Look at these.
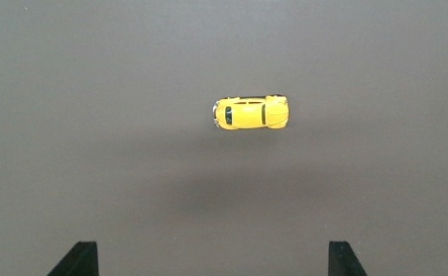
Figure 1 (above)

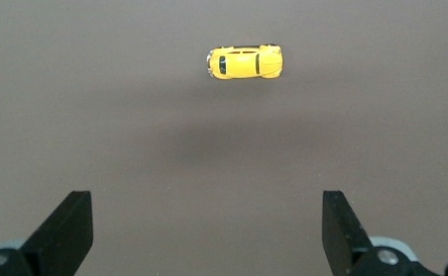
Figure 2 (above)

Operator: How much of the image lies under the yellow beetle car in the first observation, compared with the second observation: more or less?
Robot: less
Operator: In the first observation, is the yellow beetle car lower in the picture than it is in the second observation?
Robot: yes
